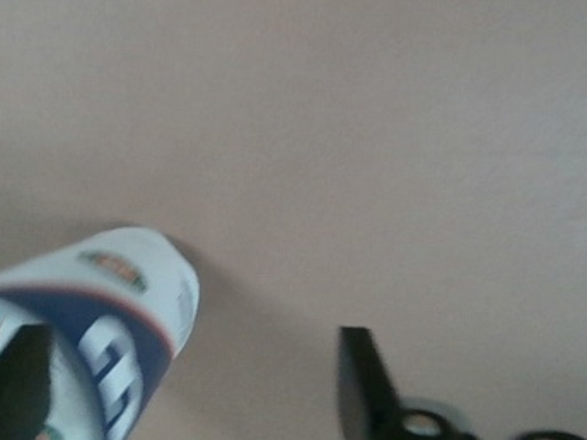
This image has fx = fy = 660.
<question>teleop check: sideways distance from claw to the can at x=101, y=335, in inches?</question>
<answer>1.1 inches left, roughly.</answer>
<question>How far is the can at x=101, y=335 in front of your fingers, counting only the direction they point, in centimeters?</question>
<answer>3.1 centimeters forward.</answer>
